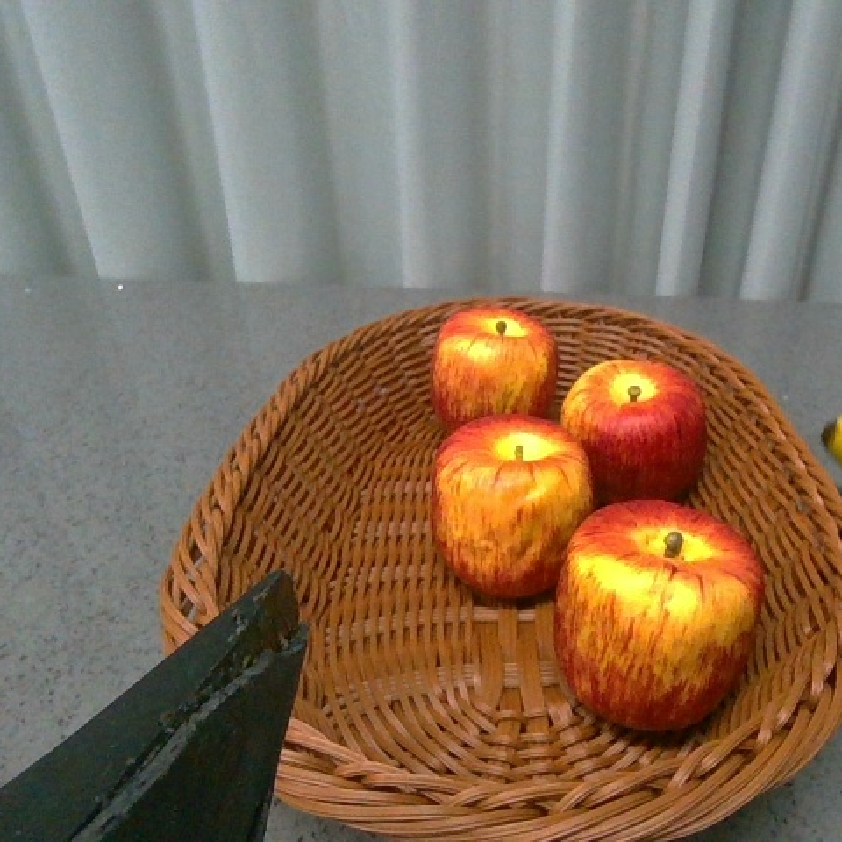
How far is the apple seen at x=662, y=583 beyond where the jaws currently end, along the gripper axis? I need it in centimeters. Return JSON.
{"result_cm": 7.5}
To get the tool pointing straight at the apple seen at x=662, y=583, which way do I go and by how much? I need it in centimeters. Return JSON. Count right and down as positive.
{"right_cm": 3.2, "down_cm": 7.3}
my fingertips and the wicker basket seen at x=435, y=727, less than 20 centimetres apart? Return JSON.
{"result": true}
